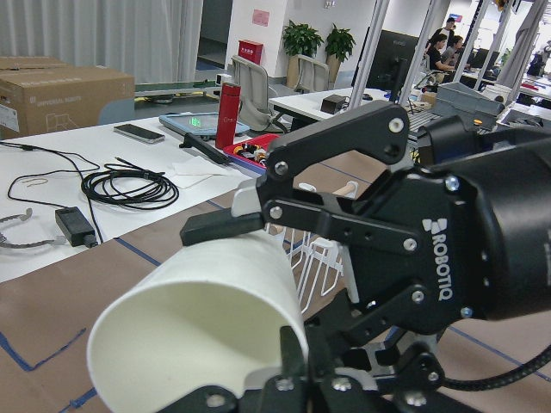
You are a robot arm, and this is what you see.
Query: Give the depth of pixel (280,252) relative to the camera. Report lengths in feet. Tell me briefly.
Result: Maybe 0.7 ft.
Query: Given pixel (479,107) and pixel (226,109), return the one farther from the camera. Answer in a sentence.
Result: It's pixel (479,107).
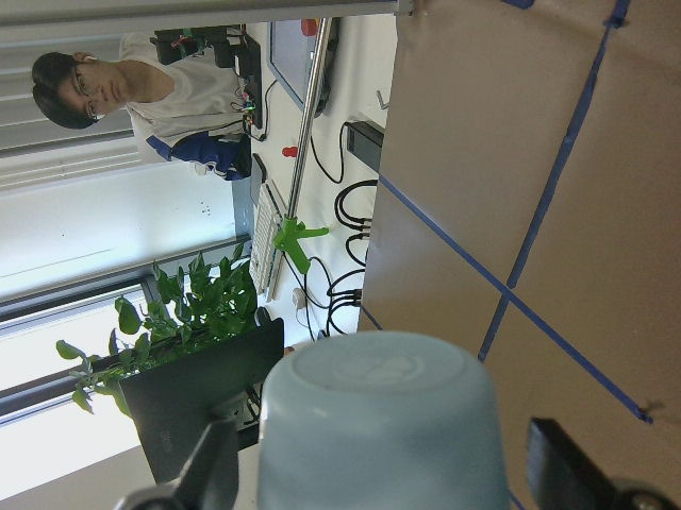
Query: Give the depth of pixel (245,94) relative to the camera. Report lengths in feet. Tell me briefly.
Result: Maybe 3.9 ft.
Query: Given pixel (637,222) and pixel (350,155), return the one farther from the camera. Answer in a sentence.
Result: It's pixel (350,155).
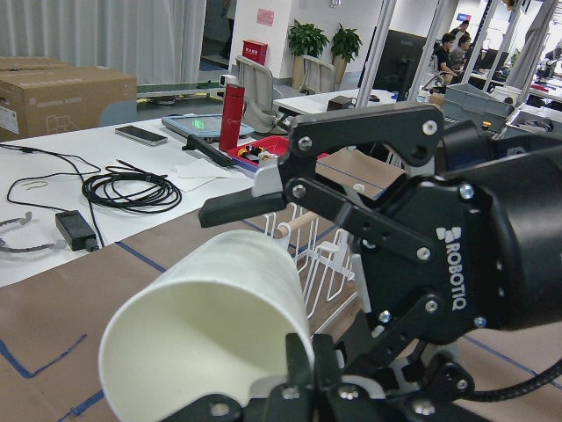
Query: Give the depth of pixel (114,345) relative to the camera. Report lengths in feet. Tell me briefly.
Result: Maybe 0.5 ft.
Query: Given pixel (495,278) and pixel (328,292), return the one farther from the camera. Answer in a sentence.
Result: It's pixel (328,292).
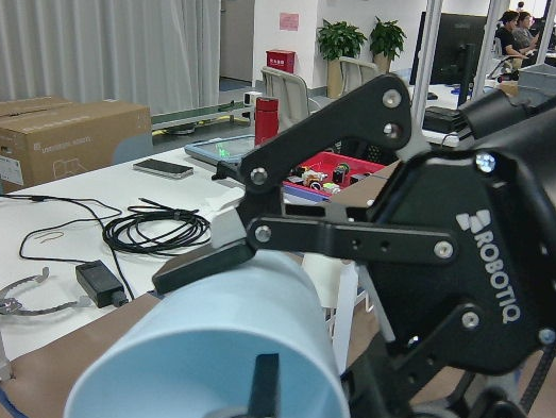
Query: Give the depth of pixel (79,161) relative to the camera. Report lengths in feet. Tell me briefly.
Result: Maybe 9.6 ft.
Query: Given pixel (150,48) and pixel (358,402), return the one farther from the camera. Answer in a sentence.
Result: It's pixel (150,48).
